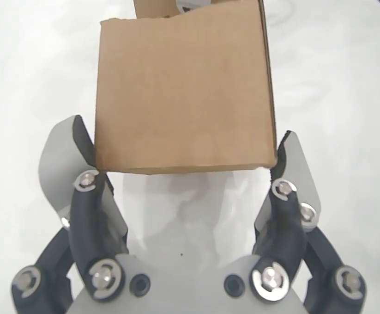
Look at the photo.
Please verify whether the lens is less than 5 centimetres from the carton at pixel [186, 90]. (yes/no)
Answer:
No.
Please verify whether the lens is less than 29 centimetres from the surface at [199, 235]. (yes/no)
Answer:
Yes.
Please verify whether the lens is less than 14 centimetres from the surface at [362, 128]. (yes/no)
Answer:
No.
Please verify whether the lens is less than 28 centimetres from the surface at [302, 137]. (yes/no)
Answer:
Yes.
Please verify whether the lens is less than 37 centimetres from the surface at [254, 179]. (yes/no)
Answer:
Yes.
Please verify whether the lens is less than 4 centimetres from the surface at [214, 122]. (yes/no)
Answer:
No.
